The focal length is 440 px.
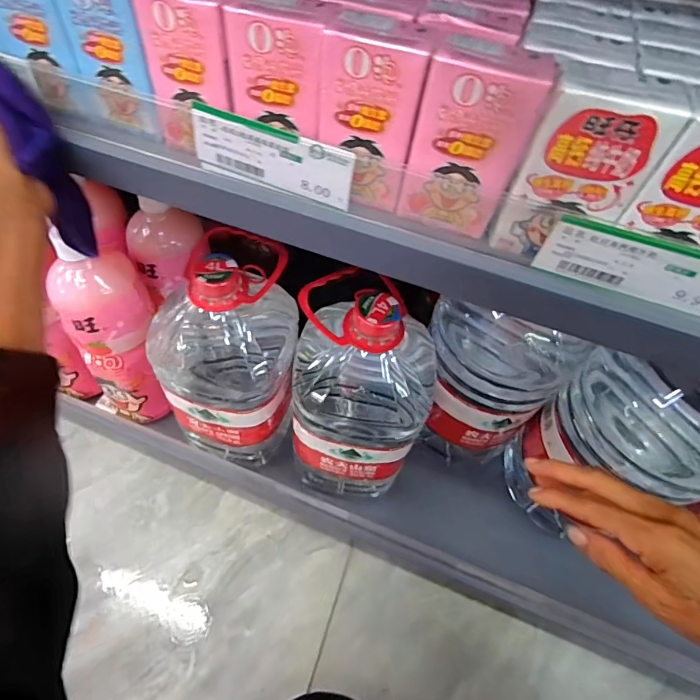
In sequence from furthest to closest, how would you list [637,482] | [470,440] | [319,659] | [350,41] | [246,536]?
[246,536] > [319,659] > [470,440] > [637,482] > [350,41]

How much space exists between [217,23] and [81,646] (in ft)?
2.33

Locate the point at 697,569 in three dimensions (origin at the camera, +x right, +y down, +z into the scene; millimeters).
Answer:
(201, 125, 279)

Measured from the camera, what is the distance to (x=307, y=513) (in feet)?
1.98

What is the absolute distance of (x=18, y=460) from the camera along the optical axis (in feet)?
0.70

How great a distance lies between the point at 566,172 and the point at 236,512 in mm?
646

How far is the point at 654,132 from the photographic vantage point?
0.17m

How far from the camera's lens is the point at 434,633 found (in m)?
0.65

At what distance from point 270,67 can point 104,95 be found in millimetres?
119

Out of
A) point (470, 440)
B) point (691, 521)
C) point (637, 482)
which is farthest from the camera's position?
point (470, 440)

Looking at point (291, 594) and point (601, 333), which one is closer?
point (601, 333)

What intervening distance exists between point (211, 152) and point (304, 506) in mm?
471

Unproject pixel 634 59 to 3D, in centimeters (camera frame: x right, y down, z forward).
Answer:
(12.8, -13.2, 19.5)

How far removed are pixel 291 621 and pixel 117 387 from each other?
0.40 m

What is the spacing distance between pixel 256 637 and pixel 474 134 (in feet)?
2.19

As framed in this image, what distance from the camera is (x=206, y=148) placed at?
24.5 cm

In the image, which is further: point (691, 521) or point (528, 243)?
point (691, 521)

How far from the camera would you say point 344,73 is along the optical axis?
0.20m

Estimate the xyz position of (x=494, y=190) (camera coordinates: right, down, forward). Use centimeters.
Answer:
(7.2, -8.1, 22.0)

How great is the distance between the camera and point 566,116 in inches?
7.04

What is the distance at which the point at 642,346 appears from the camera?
0.25 metres

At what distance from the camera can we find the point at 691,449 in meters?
0.38

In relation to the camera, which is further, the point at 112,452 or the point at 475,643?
the point at 112,452
